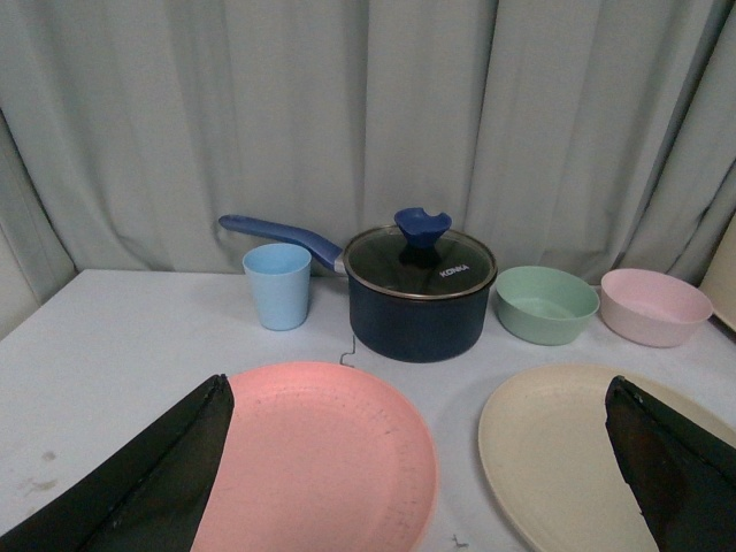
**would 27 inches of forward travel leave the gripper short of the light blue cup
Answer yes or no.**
no

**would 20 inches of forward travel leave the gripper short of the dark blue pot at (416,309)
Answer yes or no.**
no

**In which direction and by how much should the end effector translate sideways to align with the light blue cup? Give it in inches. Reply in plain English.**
It's 4.1 inches to the left.

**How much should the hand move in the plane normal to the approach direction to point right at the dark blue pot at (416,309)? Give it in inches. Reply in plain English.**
Go 1.6 inches to the right and 7.1 inches down.

